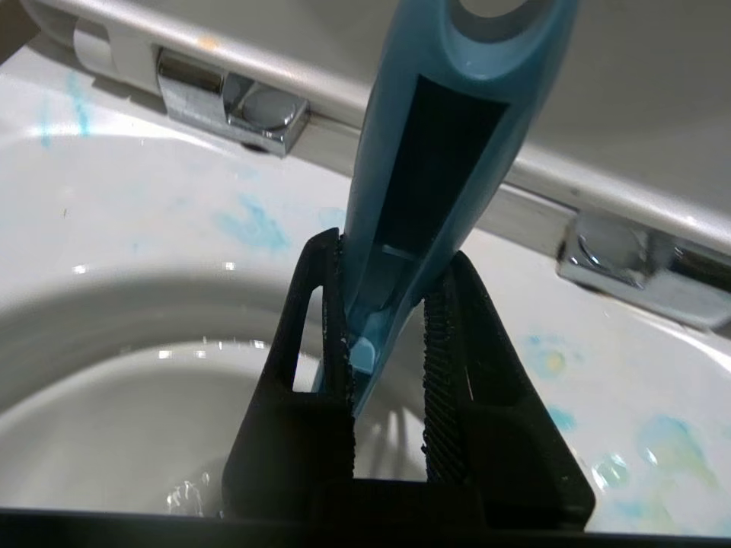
How far off is the bowl at pixel x=75, y=229 from whoever took this picture in cm?
17.7cm
What is the depth value of the spot at x=81, y=93 in cm?
20.7cm
checking depth order, the spot at x=169, y=473 or the spot at x=722, y=495 nearer the camera?
the spot at x=722, y=495
If I'm looking through this camera, how far away is the spot at x=64, y=219 in cm?
17.8cm
How far from the camera would you say the spot at x=97, y=469 is in cm?
23.7cm
So how far away from us is the spot at x=288, y=230 in this picture in cm?
18.6cm
Q: distance between the spot at x=169, y=473 and the bowl at pixel x=75, y=229 in cm?
14.3cm
For this image, determine the depth of the spot at x=593, y=287. Report lengths in cm.
18.7cm
